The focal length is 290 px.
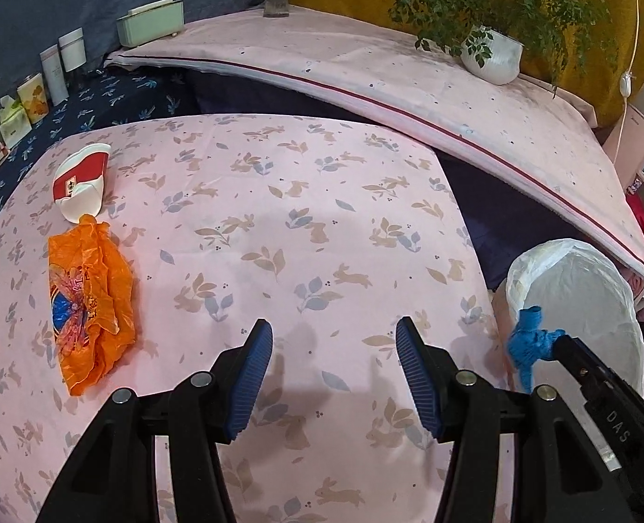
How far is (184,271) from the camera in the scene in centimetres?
20.6

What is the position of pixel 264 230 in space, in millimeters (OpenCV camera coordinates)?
(-48, -25, 236)

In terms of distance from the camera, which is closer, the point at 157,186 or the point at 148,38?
the point at 157,186

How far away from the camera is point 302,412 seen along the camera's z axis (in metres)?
0.158

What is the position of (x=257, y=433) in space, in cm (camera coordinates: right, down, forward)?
(-4.0, 10.4, 14.8)

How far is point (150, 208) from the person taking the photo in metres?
0.240

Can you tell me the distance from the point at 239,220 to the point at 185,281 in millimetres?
72

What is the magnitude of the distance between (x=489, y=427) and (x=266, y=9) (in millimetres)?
1181

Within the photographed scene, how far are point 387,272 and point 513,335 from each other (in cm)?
10.8

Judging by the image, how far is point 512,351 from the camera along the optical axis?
0.489 feet

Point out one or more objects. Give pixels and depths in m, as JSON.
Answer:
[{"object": "tabletop", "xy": [257, 207], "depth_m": 0.250}, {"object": "pink table", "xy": [285, 235], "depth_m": 0.234}]

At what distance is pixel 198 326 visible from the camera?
0.601 feet

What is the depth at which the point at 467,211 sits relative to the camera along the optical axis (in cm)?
54.5

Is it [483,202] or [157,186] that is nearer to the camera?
[157,186]

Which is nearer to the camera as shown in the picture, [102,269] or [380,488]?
[380,488]

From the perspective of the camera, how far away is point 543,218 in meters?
0.374

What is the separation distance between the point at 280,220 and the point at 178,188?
0.117 meters

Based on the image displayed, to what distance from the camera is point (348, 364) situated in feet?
0.585
